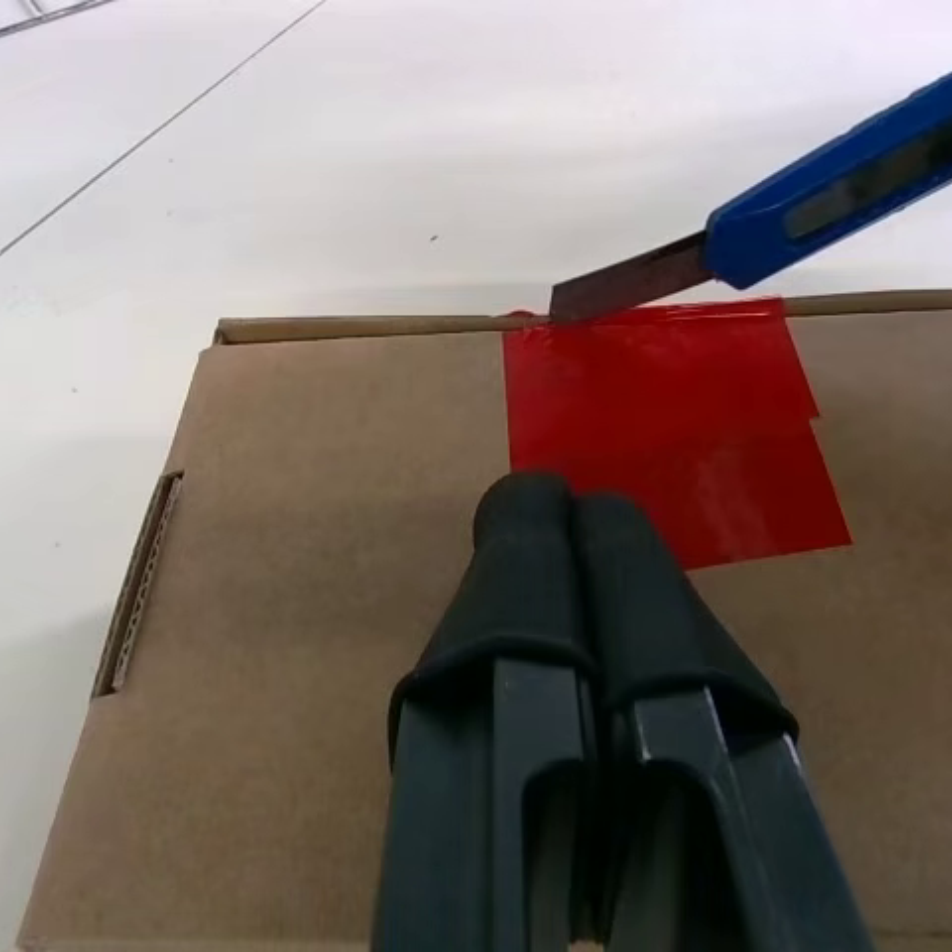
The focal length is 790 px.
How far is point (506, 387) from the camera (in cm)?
13.5
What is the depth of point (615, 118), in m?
0.275
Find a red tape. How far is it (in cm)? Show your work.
Location: (677, 407)
Edge pixels: (511, 462), (813, 415)
Span in the image = √((813 - 511)² + (462 - 415)²) = 306 px
Real span ≈ 4.9 cm
Distance from the camera = focal length × real span / span in the image = 790 × 4.9 / 306 = 12.7 cm
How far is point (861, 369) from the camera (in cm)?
13.1
